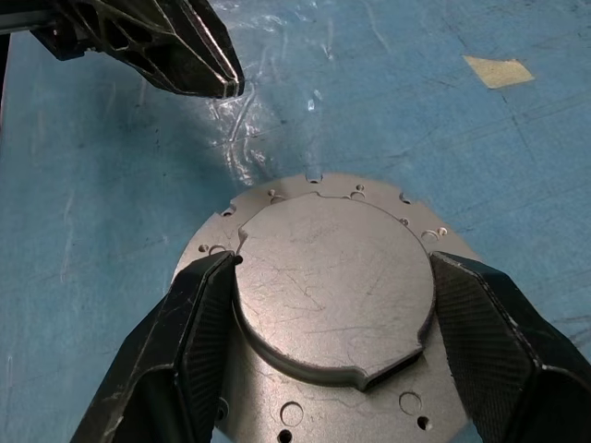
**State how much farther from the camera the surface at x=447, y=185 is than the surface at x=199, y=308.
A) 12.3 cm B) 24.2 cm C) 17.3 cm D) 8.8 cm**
D)

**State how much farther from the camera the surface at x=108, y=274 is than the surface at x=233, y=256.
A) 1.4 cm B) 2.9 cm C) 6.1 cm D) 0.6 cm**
C)

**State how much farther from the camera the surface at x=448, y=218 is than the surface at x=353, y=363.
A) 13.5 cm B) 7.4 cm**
B)

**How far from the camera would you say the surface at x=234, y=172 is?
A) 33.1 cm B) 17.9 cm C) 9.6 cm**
B)

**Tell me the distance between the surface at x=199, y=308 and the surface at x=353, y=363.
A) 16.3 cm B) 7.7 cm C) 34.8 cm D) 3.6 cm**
D)

